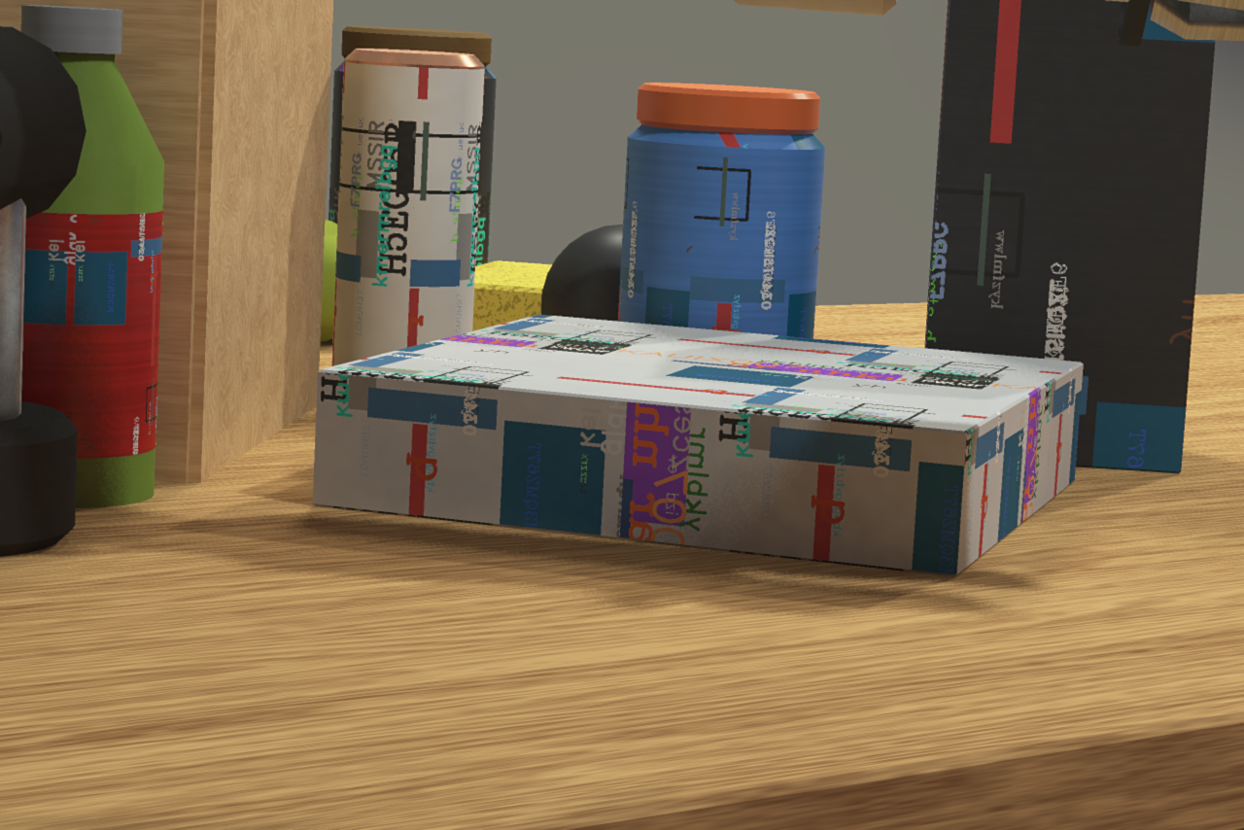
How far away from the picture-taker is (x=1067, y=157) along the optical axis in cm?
107.1

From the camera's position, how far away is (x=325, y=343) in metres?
1.333

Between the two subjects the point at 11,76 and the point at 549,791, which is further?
the point at 11,76

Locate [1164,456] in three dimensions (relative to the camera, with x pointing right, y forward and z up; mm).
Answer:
(195, 1082, -15)

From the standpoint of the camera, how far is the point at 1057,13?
106.4 cm

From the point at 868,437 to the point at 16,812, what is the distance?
0.352 meters

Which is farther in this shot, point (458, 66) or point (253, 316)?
point (458, 66)

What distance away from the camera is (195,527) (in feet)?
2.882

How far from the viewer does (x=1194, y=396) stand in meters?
1.310

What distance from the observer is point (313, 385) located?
113.0 centimetres

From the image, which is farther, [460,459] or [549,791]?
[460,459]

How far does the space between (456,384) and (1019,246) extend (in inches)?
10.34

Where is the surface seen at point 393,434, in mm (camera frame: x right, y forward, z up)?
(-69, 912, -6)

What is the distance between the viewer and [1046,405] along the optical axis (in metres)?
0.980

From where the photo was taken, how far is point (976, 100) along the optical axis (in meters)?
1.071

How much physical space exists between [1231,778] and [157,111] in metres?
0.407

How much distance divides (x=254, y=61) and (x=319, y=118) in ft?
0.381
